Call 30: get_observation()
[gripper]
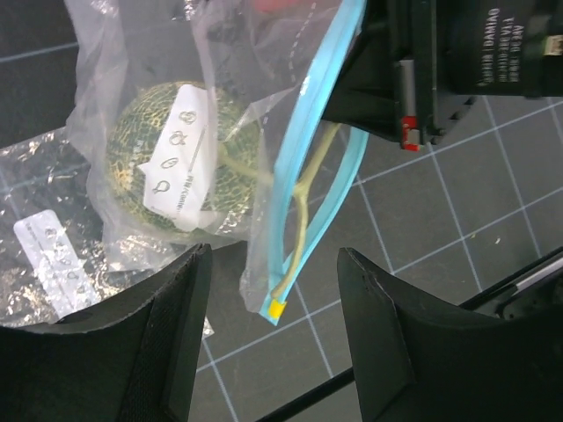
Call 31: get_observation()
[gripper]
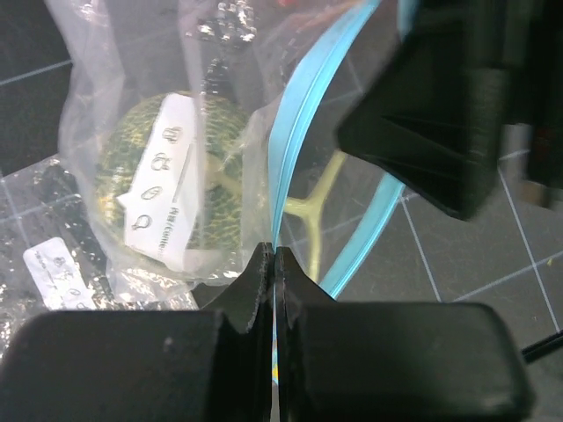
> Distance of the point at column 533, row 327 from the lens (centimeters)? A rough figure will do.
33 cm
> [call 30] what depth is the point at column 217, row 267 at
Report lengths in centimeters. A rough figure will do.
34 cm
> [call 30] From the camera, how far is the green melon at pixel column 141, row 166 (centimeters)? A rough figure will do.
23 cm
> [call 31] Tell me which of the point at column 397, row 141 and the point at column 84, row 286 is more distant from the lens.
the point at column 84, row 286
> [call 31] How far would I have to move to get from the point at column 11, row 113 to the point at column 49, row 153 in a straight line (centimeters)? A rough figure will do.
4 cm
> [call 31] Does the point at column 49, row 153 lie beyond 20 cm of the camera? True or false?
true
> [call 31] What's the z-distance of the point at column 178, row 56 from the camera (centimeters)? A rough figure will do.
30 cm
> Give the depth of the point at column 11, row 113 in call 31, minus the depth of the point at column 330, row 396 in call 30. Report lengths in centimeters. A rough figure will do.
-7 cm
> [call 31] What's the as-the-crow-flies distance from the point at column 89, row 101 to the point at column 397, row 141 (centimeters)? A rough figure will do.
26 cm
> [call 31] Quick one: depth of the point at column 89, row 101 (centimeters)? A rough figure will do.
29 cm
